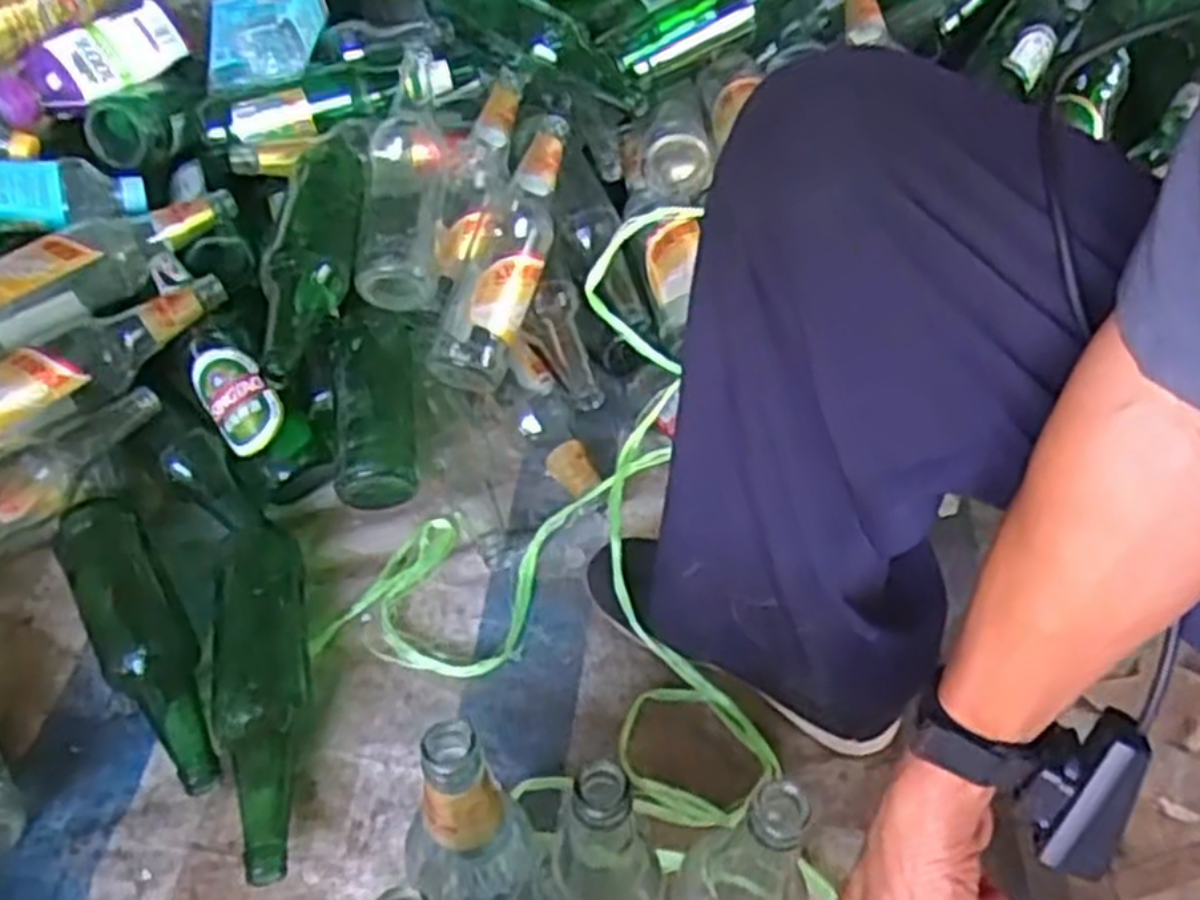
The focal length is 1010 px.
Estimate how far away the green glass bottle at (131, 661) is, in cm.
74.9
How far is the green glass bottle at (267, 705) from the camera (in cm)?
72.0
